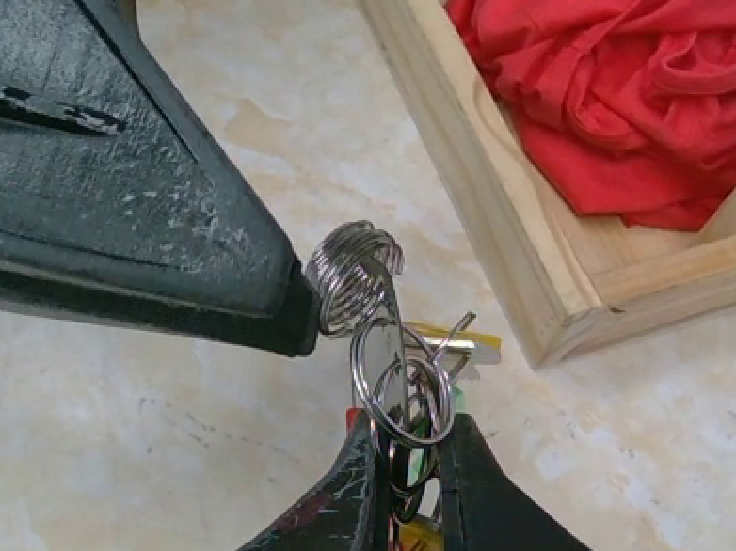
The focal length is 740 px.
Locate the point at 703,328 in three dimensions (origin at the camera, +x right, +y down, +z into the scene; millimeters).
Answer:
(161, 25, 339)

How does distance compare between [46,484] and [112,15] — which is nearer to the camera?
[112,15]

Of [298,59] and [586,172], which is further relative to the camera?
[298,59]

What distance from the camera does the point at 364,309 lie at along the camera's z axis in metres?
0.149

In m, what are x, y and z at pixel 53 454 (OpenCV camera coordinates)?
(-0.119, 0.068, 0.289)

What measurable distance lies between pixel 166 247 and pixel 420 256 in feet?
0.792

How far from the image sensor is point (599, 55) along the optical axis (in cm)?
34.0

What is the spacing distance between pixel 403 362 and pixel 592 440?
0.648 ft

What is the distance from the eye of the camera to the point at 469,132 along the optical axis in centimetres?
32.7

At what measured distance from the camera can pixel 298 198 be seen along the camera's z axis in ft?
1.184

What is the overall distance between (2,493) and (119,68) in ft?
0.716

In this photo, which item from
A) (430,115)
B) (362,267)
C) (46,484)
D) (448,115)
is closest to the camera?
(362,267)

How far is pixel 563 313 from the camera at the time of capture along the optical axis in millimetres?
281

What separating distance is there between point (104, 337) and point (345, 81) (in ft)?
0.602

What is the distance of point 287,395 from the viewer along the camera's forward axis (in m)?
0.307

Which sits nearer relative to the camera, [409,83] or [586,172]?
[586,172]

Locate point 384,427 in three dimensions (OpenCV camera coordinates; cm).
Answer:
(0.3, 2.7, 12.8)

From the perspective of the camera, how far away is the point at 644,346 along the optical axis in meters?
0.331

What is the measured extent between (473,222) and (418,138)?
65 millimetres

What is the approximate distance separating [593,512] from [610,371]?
0.217 ft

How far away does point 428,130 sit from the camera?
0.375 meters

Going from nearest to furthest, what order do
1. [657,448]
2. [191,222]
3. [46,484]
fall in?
[191,222]
[46,484]
[657,448]

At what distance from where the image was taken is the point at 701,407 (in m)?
0.317
